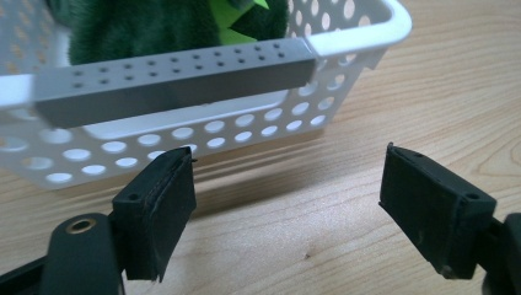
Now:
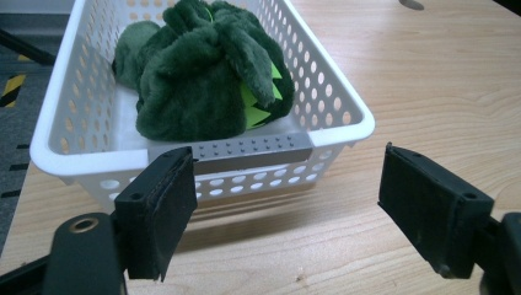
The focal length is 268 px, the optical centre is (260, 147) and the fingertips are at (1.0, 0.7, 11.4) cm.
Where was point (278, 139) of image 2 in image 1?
[258, 48]
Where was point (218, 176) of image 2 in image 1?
[184, 123]
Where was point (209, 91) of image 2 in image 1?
[164, 8]
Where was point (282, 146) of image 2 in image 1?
[265, 59]
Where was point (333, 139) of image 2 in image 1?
[349, 44]
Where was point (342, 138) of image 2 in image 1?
[363, 42]
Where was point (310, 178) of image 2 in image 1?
[315, 123]
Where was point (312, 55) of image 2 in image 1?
out of view
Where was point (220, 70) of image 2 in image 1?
out of view
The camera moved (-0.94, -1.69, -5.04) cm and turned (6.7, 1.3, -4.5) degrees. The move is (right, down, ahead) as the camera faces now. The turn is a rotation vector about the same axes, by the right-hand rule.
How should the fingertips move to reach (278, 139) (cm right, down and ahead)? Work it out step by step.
In image 1: (258, 48)
Lens distortion: small
Corrected for the turn = (258, 48) rotated by (-6.7, -1.3, 4.5) degrees = (258, 82)
Disparity in y = 82 - 139 = -57 px
Pixels from centre = 82 - 147 = -65 px
Depth = (focal length * move down - pixels from centre * move ahead) / disparity = (268 * (-1.69) - (-65) * (-5.04)) / (-57) = (-452.92 - 327.6) / (-57) = -780.52 / (-57) = 13.7 cm
Right of the camera = (x - centre x) * depth / focal length = (278 - 260) * 13.7 / 268 = 0.9 cm
Down from the camera = (y - centre y) * depth / focal length = (139 - 147) * 13.7 / 268 = -0.4 cm
From the fingertips = (right, down, depth) - fingertips = (0.9, -0.4, 13.7) - (1.0, 0.7, 11.4) = (-0.1, -1.1, 2.3) cm
Between the fingers? no
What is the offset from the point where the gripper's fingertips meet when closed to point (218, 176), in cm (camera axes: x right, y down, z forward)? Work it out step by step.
In image 1: (184, 123)
Lens distortion: small
Corrected for the turn = (184, 123) rotated by (-6.7, -1.3, 4.5) degrees = (179, 148)
Disparity in x = 179 - 218 = -39 px
Pixels from centre = 179 - 260 = -81 px
Depth = (focal length * move right - pixels from centre * move ahead) / disparity = (268 * (-0.94) - (-81) * (-5.04)) / (-39) = (-251.92 - 408.24) / (-39) = -660.16 / (-39) = 16.9 cm
Right of the camera = (x - centre x) * depth / focal length = (218 - 260) * 16.9 / 268 = -2.6 cm
Down from the camera = (y - centre y) * depth / focal length = (176 - 147) * 16.9 / 268 = 1.8 cm
From the fingertips = (right, down, depth) - fingertips = (-2.6, 1.8, 16.9) - (1.0, 0.7, 11.4) = (-3.6, 1.1, 5.5) cm
Between the fingers? no
